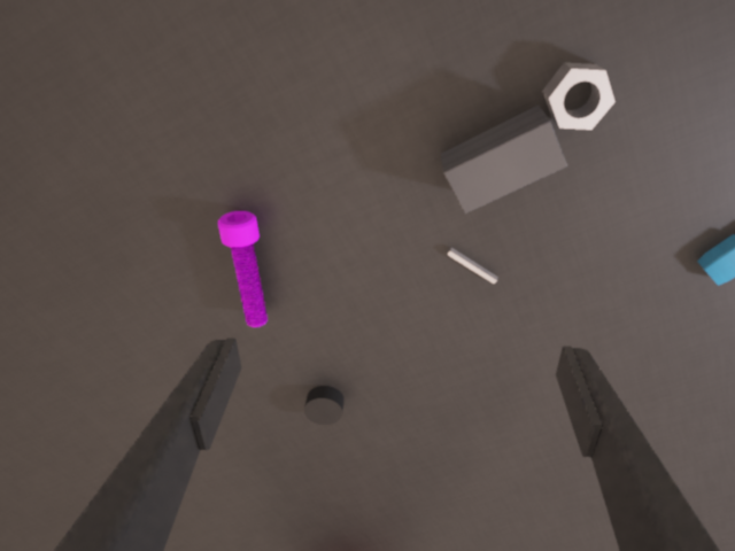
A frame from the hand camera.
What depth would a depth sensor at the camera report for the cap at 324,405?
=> Approximately 34.2 cm.
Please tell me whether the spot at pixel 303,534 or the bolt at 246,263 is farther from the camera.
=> The spot at pixel 303,534 is the farther one.
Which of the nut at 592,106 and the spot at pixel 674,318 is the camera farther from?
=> The spot at pixel 674,318 is further.
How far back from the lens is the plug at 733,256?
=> 26.5 cm.
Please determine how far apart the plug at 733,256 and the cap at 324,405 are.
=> They're about 25.4 cm apart.
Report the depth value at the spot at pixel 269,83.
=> It's roughly 24.6 cm from the lens.
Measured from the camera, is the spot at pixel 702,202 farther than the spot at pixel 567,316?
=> no
